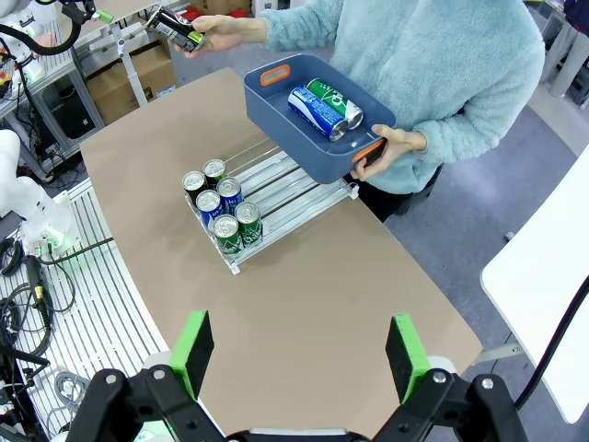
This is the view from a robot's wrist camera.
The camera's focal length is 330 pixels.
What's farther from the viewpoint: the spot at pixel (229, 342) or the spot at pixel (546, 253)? spot at pixel (546, 253)
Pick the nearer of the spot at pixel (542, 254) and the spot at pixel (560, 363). spot at pixel (560, 363)
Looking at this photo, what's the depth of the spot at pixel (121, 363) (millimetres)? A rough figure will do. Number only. 764
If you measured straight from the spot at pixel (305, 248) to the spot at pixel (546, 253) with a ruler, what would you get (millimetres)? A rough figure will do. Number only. 760
